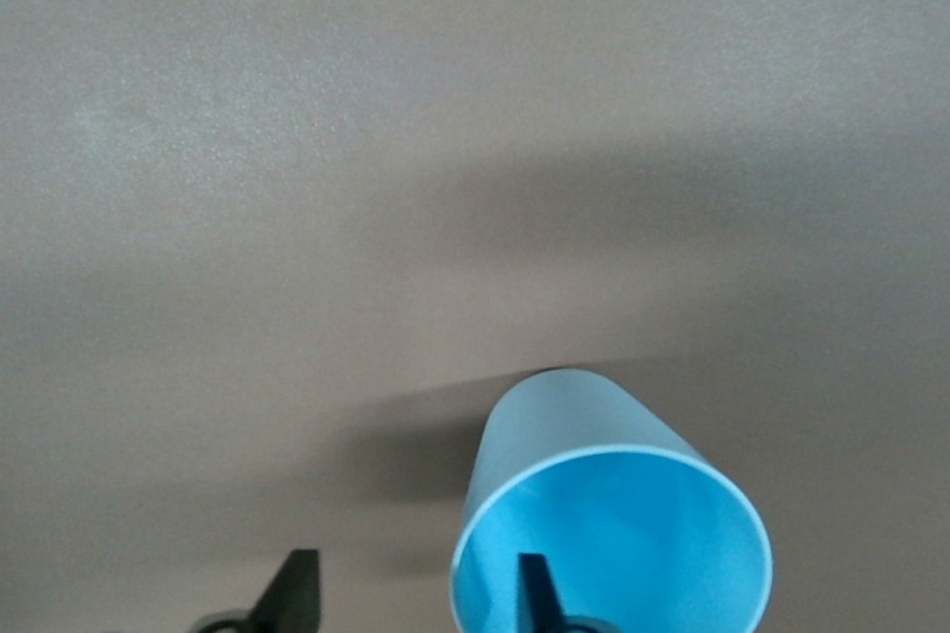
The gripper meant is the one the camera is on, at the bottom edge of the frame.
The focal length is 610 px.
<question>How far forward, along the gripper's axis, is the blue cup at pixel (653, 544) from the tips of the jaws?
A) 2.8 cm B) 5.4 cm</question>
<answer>A)</answer>
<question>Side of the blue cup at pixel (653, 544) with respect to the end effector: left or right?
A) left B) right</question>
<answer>B)</answer>
